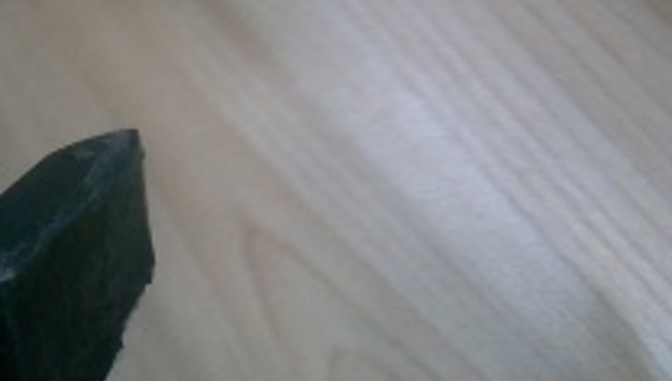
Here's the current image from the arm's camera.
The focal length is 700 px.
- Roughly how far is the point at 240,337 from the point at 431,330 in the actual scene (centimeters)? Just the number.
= 3.7
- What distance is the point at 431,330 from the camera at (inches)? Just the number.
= 5.3
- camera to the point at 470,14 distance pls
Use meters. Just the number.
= 0.158
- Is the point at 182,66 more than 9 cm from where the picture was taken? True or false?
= True.
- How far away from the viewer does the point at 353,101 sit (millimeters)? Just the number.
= 154
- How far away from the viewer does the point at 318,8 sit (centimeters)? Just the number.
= 16.5
